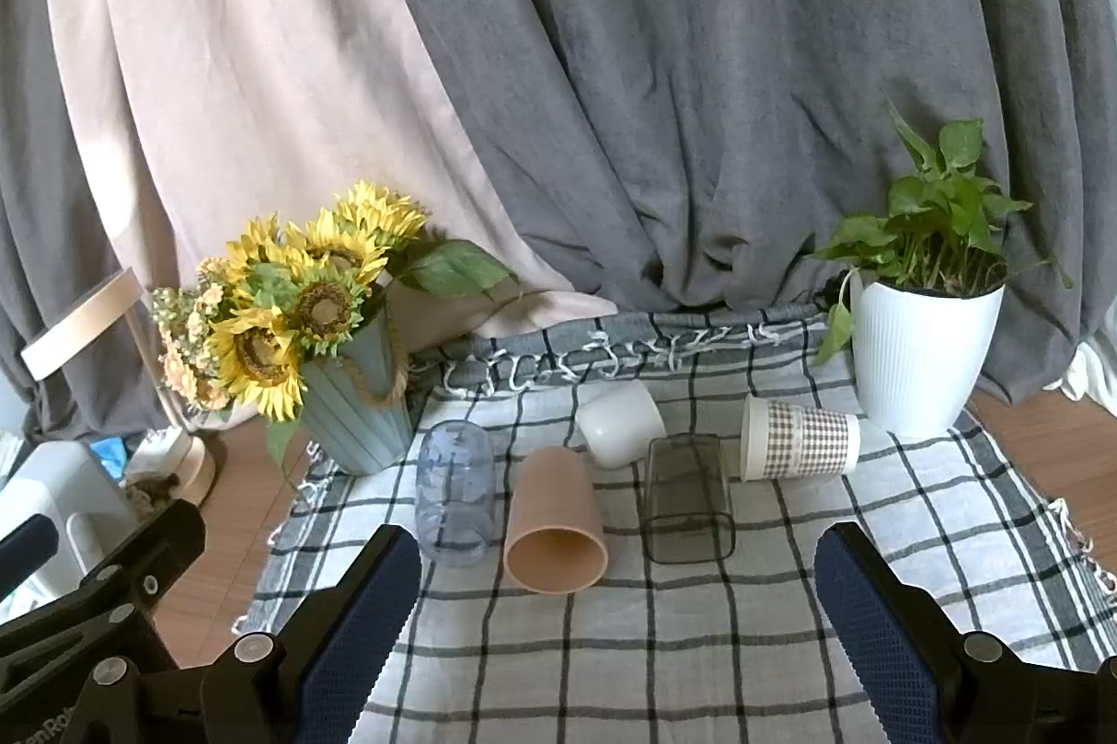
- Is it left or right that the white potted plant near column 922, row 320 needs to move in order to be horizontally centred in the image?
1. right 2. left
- 2
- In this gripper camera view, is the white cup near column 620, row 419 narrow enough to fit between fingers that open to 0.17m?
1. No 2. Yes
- 2
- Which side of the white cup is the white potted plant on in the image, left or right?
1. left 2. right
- 2
